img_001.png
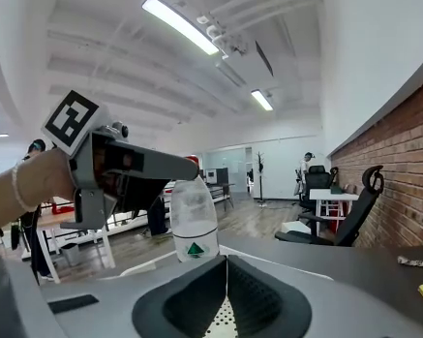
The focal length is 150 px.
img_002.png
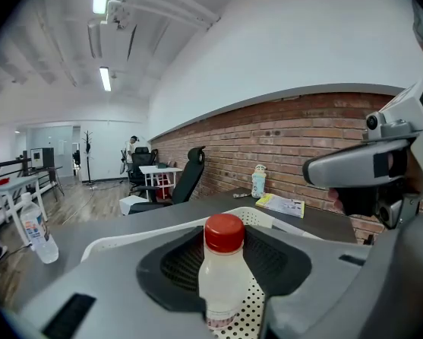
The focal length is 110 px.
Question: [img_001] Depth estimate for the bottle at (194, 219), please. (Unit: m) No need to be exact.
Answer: 0.2 m

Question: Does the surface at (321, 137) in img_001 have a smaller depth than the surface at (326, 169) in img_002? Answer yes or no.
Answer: No

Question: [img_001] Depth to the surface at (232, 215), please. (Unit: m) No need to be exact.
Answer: 3.6 m

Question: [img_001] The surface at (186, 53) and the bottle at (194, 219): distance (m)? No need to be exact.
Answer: 3.4 m

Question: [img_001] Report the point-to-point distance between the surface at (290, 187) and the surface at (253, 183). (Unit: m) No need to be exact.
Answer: 1.3 m

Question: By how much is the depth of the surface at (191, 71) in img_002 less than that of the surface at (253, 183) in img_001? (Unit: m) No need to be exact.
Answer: 3.8 m

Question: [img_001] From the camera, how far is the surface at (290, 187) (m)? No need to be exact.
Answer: 4.3 m

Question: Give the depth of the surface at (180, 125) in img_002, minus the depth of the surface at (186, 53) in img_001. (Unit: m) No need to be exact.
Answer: -1.0 m

